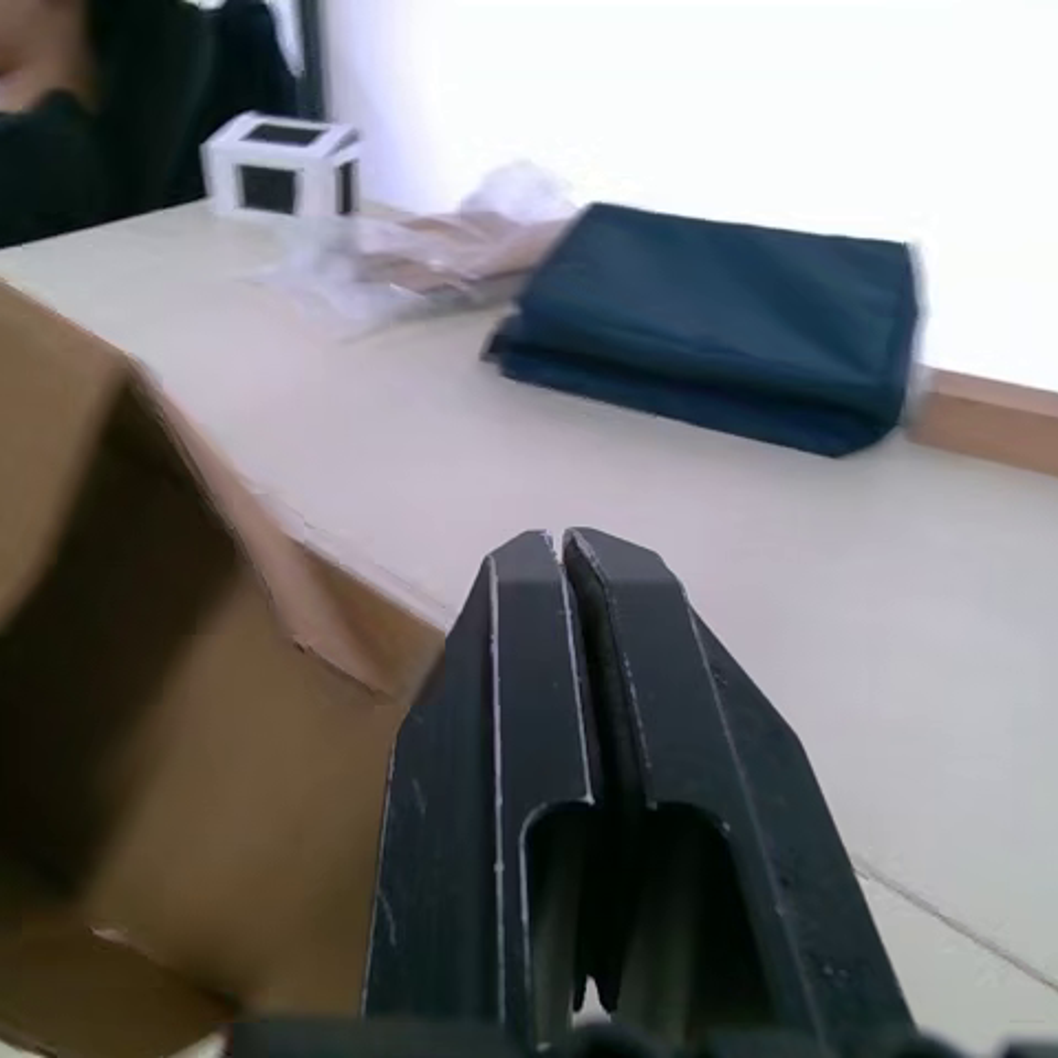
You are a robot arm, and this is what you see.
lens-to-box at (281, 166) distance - 73 centimeters.
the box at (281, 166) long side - 14 centimeters.
